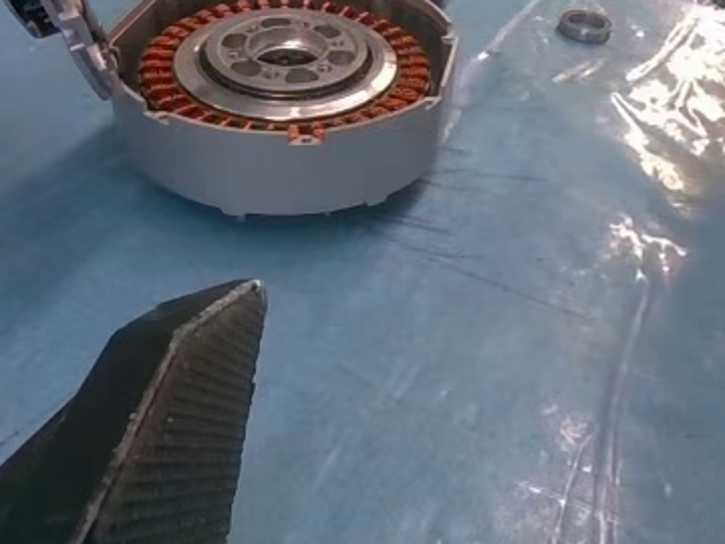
Distance of the spot at (448, 504) from the lens? Report lengths in millimetres. Number only. Answer: 146
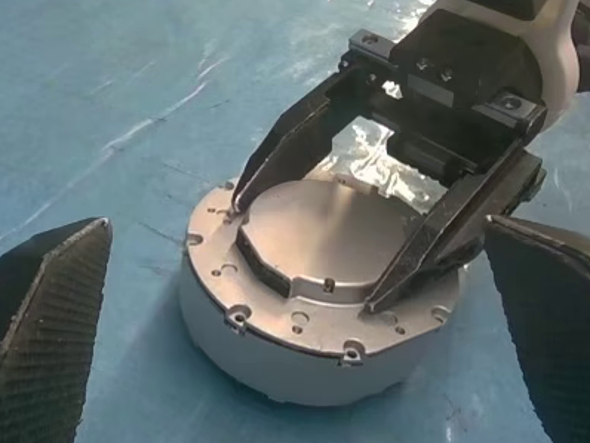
Distance of the spot at (100, 411) from the lens? Report lengths in millimetres. Number only. Answer: 177
